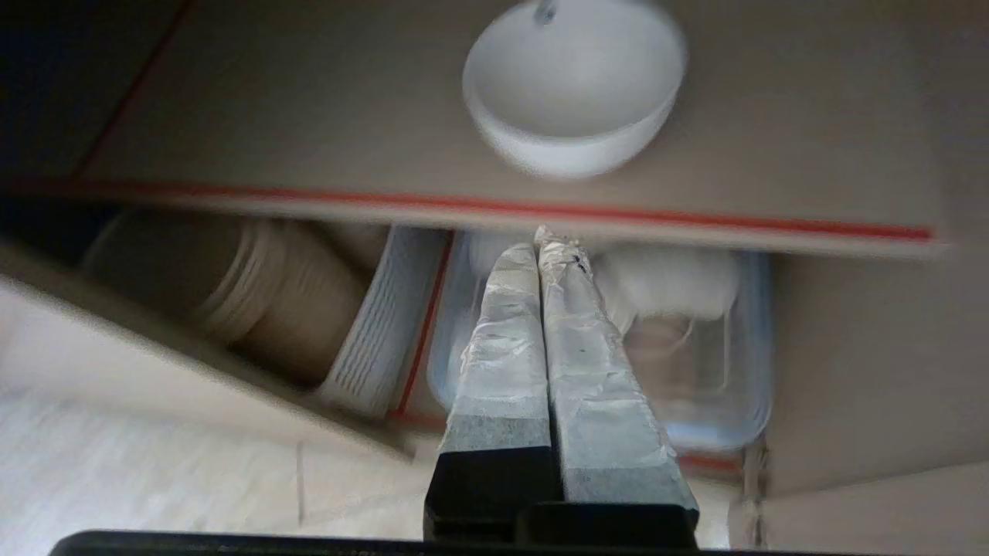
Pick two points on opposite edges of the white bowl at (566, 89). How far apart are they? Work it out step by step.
Actual span ≈ 12.1 cm
Endpoints: (463, 89), (678, 89)
Span in pixels = 678 - 463 = 215 px
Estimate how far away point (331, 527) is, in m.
0.715
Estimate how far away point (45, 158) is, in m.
0.396
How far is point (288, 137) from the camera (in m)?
0.369
